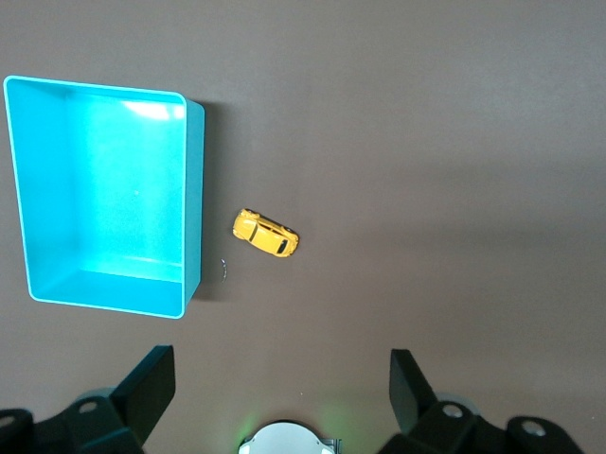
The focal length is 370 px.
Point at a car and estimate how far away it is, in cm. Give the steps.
Position in the image: (275, 238)
Edge pixels: (235, 219), (294, 248)
Size in the image = sqrt((294 - 235)^2 + (248 - 219)^2) = 66 px
Actual size ≈ 10.6 cm
Distance = focal length * actual size / size in the image = 370 * 10.6 / 66 = 59.4 cm
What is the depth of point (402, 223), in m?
0.591
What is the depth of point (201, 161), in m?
0.566
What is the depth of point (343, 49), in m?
0.526
